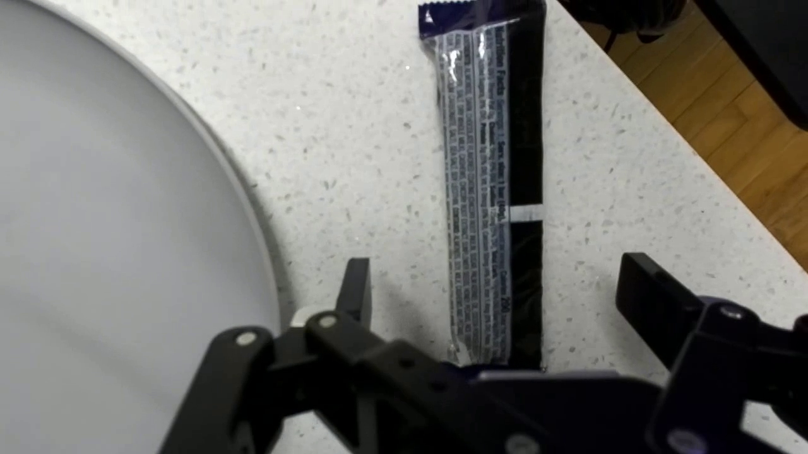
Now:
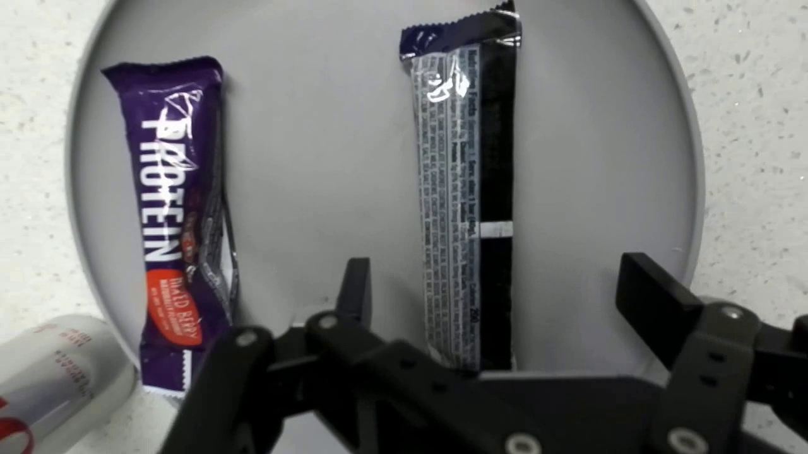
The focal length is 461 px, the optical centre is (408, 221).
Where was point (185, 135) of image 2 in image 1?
out of view
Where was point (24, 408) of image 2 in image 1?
out of view
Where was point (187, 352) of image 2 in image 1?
out of view
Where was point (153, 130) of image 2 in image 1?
out of view
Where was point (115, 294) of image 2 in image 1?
out of view
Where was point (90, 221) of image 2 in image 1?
out of view
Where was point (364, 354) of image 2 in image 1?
on the gripper
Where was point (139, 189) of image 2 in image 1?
out of view
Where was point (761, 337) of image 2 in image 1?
on the gripper
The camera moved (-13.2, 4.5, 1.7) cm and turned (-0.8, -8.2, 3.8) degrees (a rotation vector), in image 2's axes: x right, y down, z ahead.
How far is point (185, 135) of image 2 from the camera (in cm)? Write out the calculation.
Same point in image 1: out of view, so can't triangulate
Depth by eye ≈ 18.4 cm
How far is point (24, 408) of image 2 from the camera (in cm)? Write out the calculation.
Same point in image 1: out of view, so can't triangulate
Depth by eye ≈ 18.2 cm
